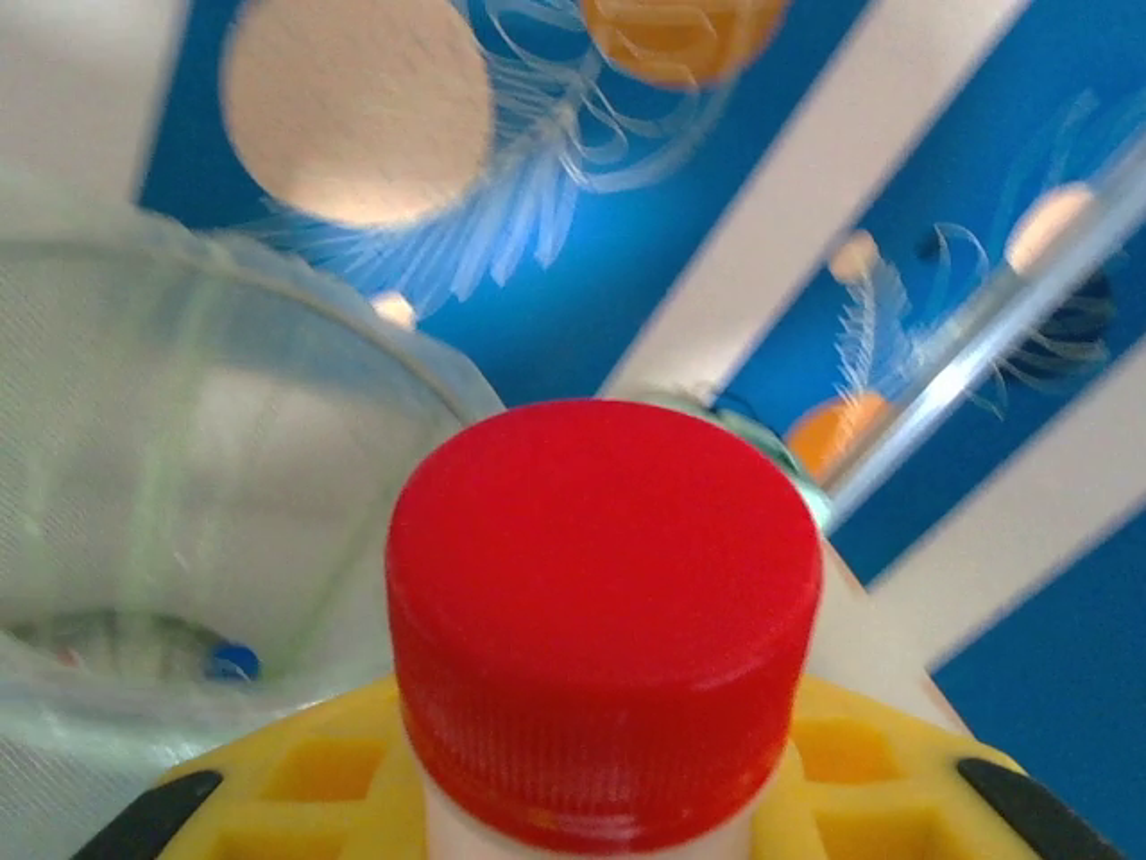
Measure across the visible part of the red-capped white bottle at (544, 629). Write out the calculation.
Real size ≈ 3.3 cm
Endpoints: (391, 629), (812, 629)
Apparent size = 812 − 391 = 421 px
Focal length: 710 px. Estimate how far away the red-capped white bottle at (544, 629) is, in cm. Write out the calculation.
Distance from the camera = focal length × real size / apparent size = 710 × 3.3 / 421 = 5.6 cm
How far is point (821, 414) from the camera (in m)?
0.836
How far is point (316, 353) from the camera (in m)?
0.392
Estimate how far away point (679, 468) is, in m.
0.064
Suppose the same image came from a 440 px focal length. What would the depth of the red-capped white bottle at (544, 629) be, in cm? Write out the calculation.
Distance from the camera = focal length × real size / apparent size = 440 × 3.3 / 421 = 3.4 cm
